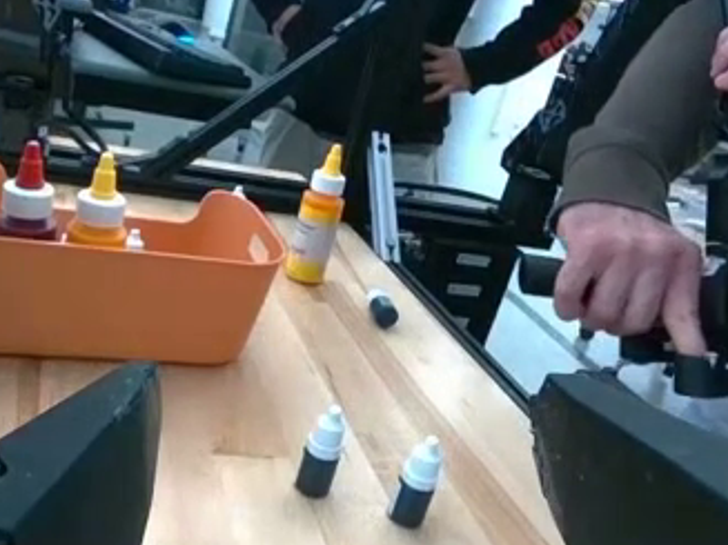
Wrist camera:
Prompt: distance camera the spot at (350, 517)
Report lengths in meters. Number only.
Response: 0.386

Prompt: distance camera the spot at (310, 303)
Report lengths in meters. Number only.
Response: 0.584

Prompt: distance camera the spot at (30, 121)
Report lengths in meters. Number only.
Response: 0.652

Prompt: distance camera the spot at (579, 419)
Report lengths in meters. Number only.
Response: 0.095

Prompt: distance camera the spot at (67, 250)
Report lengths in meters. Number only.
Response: 0.385

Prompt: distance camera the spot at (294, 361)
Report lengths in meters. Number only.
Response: 0.507

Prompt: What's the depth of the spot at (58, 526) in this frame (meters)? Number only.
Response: 0.064

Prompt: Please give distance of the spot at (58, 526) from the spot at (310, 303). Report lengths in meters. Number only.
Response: 0.520

